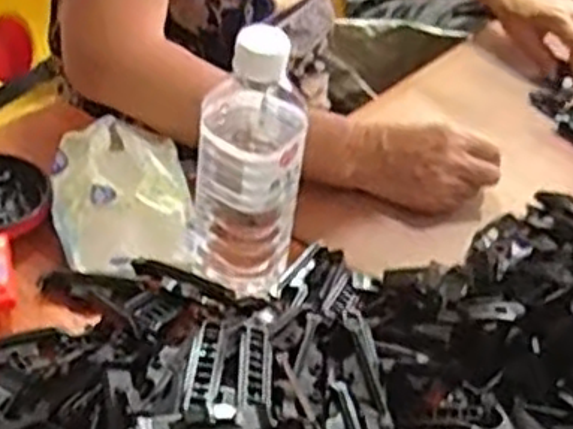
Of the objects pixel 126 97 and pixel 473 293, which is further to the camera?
pixel 126 97

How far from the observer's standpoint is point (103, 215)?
2.118 ft

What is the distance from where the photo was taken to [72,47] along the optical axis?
2.276ft

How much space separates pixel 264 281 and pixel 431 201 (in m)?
0.187

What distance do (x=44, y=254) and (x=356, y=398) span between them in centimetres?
27.1

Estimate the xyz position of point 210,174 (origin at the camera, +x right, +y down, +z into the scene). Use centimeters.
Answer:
(-5.0, -2.6, 57.5)

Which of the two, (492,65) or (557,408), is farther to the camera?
(492,65)

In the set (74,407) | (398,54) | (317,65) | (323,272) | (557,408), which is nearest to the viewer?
(74,407)

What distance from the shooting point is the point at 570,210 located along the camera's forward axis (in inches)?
30.64

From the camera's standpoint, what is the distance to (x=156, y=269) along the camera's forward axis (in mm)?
631

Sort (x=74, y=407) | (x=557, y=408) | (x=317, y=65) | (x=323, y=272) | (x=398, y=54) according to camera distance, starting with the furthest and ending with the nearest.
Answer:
(x=398, y=54), (x=317, y=65), (x=323, y=272), (x=557, y=408), (x=74, y=407)

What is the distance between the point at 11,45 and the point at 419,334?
0.793 meters

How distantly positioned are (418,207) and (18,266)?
34.0cm

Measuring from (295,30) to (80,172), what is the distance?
0.319 metres

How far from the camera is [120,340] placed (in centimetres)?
55.6

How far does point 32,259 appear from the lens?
0.658m

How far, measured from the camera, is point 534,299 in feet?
2.058

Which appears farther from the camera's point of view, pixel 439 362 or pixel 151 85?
pixel 151 85

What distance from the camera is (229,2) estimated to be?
0.819 meters

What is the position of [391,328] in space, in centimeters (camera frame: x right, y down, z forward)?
(7.6, 8.3, 64.2)

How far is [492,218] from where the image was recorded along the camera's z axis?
760mm

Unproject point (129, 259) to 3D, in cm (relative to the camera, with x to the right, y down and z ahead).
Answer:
(-11.6, 3.3, 64.4)

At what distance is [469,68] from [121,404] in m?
0.616
